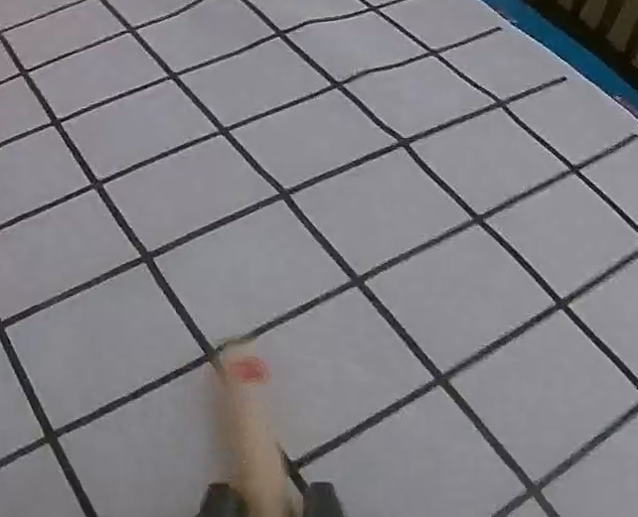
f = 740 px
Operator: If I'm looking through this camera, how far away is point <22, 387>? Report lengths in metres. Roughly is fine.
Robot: About 0.18 metres
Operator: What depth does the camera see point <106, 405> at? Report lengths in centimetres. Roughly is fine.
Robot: About 18 centimetres
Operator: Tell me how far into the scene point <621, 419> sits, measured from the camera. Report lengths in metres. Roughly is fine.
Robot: About 0.19 metres
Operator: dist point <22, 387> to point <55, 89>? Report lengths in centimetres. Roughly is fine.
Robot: About 13 centimetres
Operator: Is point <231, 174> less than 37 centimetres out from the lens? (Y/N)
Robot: Y
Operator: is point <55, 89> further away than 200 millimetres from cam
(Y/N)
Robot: Y
